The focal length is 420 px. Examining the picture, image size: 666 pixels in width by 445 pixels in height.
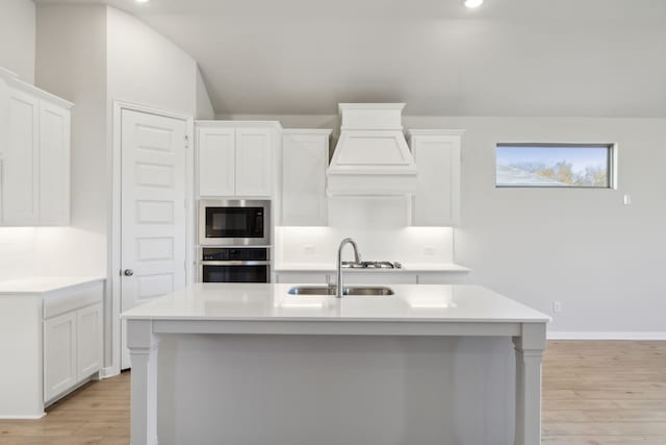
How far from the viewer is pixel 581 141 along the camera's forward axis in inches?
193

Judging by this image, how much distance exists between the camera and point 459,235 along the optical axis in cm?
487

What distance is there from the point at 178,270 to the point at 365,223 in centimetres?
207

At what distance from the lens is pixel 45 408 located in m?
2.93

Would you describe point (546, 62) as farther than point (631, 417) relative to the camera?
Yes

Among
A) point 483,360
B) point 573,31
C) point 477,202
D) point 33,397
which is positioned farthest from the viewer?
point 477,202

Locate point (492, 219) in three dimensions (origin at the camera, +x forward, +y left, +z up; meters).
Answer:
(4.89, -1.85, 0.04)

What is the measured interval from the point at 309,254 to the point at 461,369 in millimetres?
2754

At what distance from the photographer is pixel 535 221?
490cm

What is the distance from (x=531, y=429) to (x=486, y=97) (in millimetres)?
3579

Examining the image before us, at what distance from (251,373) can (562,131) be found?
4.47 metres

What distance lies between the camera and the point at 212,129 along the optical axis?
13.5ft

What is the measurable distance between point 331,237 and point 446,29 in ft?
7.90

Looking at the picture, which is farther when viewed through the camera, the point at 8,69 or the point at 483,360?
the point at 8,69

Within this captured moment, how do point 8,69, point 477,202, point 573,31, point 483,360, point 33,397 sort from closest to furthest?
point 483,360 < point 33,397 < point 8,69 < point 573,31 < point 477,202

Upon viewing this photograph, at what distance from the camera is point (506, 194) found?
16.1ft

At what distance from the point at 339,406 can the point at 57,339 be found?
2084 mm

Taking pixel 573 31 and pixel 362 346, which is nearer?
pixel 362 346

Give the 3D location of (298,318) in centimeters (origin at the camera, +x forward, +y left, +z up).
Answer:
(204, 17, -46)

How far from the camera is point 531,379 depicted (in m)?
2.05

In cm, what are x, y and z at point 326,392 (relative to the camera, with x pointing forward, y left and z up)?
(231, 4, -93)

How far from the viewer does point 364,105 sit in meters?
4.27

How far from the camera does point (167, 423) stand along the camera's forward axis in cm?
229
